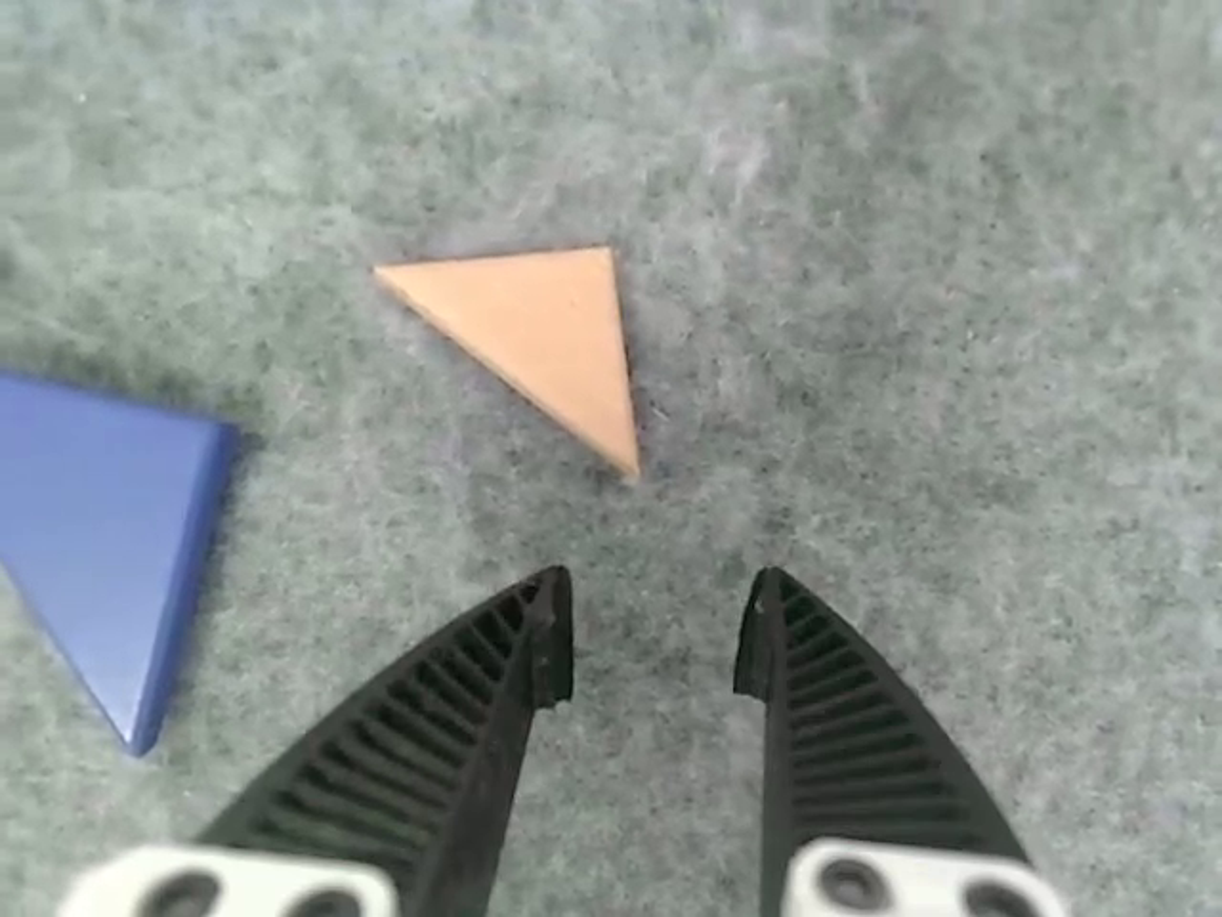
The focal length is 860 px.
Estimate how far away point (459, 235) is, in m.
0.13
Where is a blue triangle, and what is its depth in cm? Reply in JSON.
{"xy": [111, 482], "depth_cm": 11.7}
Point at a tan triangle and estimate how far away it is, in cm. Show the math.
Location: (537, 316)
Opposite edges: (503, 377), (602, 249)
Apparent span = √((602 - 503)² + (377 - 249)²) = 162 px
Actual span ≈ 2.4 cm
Depth = focal length × actual span / apparent span = 860 × 2.4 / 162 = 12.7 cm
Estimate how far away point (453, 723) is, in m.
0.09
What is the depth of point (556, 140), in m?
0.13
